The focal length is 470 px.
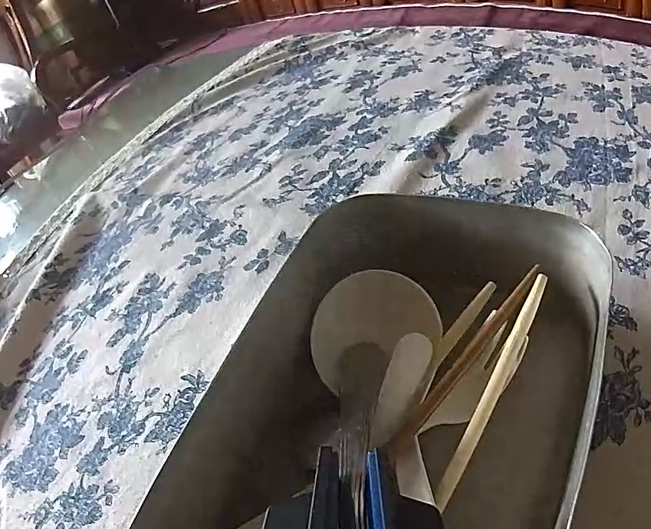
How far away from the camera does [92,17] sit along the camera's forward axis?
1377 mm

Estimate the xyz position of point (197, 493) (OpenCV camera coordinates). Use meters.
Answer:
(-0.046, 0.078, 0.147)

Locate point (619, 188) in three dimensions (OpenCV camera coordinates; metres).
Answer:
(0.177, -0.054, 0.247)

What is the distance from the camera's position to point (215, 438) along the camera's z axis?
155 millimetres

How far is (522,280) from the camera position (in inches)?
7.19

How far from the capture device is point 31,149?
4.736 ft

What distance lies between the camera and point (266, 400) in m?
0.177

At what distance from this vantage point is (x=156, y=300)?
289mm

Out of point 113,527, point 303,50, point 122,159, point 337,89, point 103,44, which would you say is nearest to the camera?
point 113,527

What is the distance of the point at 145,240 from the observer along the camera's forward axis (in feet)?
1.140

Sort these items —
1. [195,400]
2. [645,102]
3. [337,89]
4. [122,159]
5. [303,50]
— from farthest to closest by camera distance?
1. [303,50]
2. [122,159]
3. [337,89]
4. [645,102]
5. [195,400]

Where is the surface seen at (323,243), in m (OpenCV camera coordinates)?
(-0.001, -0.009, 0.202)

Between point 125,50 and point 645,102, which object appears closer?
point 645,102

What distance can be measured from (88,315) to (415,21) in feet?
3.055

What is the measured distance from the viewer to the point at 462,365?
0.161 m

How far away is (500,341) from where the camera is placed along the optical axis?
0.554 feet

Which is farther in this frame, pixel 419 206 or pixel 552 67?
pixel 552 67

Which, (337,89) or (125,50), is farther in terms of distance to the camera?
(125,50)

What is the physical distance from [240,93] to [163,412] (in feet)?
1.337

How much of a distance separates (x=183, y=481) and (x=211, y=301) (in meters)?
0.139

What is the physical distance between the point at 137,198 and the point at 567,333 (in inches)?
14.18

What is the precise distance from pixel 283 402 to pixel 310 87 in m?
0.373

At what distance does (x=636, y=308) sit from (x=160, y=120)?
539mm
